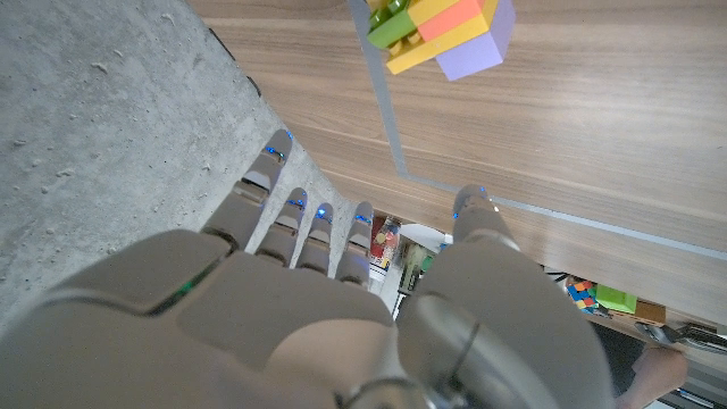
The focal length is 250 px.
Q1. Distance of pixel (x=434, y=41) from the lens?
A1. 13.7 cm.

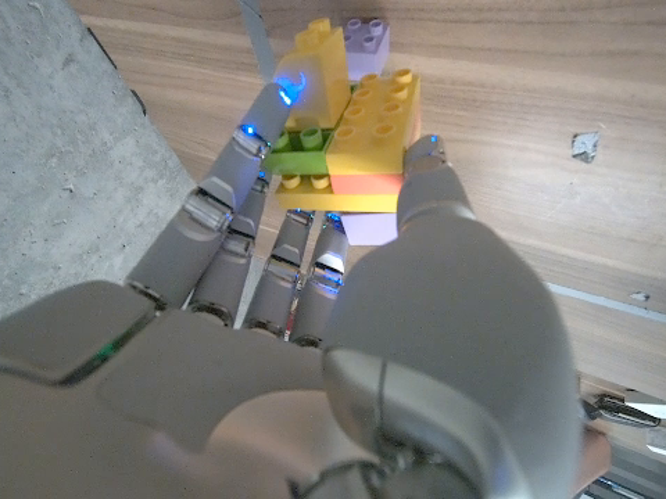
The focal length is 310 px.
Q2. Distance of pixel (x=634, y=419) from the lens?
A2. 74.4 cm.

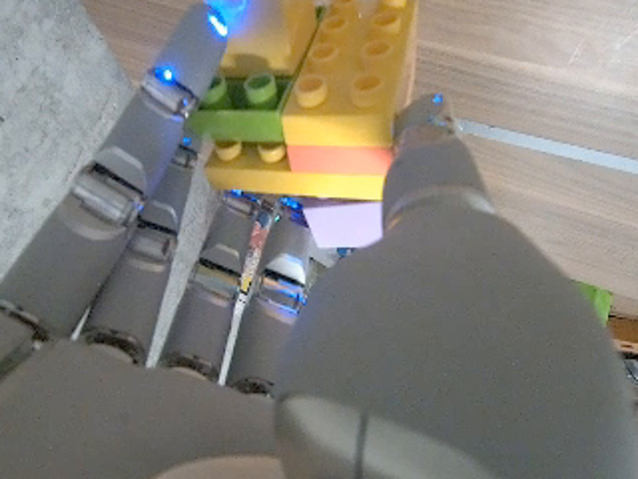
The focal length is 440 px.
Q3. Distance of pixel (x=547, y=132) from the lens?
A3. 42.7 cm.

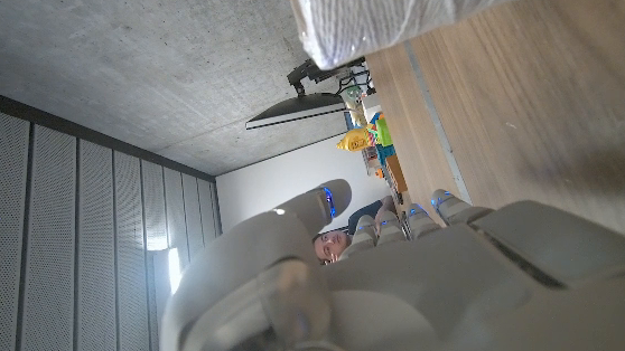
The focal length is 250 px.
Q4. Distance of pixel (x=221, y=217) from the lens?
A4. 255.4 cm.

